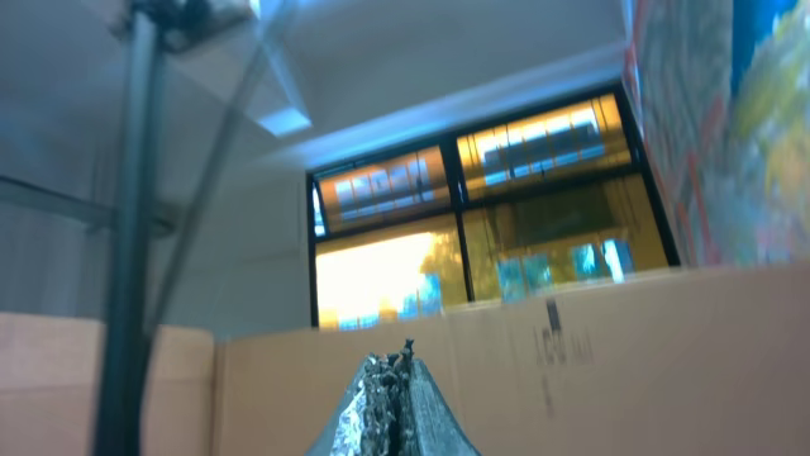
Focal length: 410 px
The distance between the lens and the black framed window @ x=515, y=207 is 2970 millimeters.
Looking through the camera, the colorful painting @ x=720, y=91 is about 1350 millimeters away.
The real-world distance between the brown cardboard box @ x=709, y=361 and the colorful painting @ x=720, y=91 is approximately 1047 millimeters.
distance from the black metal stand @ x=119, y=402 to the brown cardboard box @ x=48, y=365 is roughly 942 millimeters
